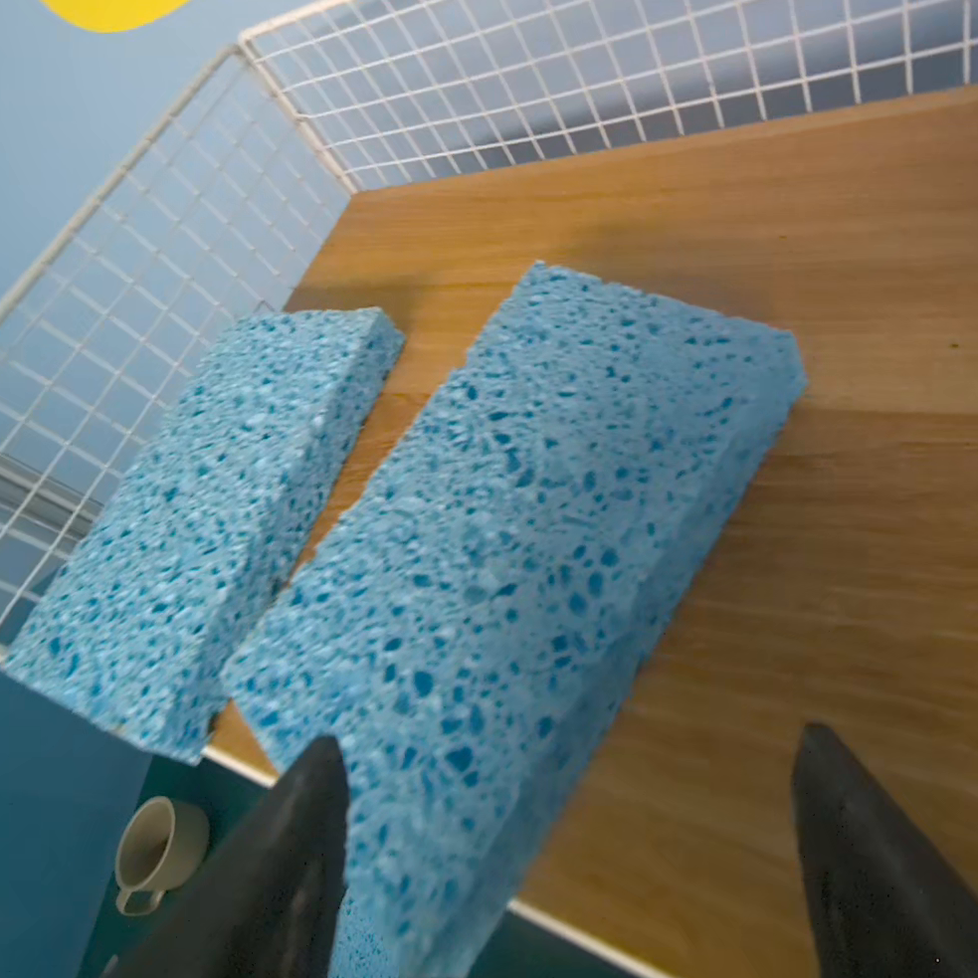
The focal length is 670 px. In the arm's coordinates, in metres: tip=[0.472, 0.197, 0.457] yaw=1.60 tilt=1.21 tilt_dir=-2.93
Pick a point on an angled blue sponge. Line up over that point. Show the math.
Angled blue sponge: pixel (527, 536)
Where the gripper would land: (633, 821)
Error right in the image: about -0.011 m
Error up in the image: about 0.043 m
Image right, in the arm's axes = (cos(yaw), sin(yaw)) = (cos(1.60), sin(1.60)) = (-0.029, 1.000)
Image up, in the arm's axes = (-sin(yaw), cos(yaw)) = (-1.000, -0.029)
Move = error right * image right + error up * image up = -0.011 * (-0.029, 1.000) + 0.043 * (-1.000, -0.029) = (-0.043, -0.012) m
Target = tip + move = (0.472, 0.197) + (-0.043, -0.012) = (0.429, 0.185) m
Distance to move = sqrt((-0.043)^2 + (-0.012)^2) = 0.045 m
Lined up already (within 0.02 m)? 0.045 >= 0.02, so no
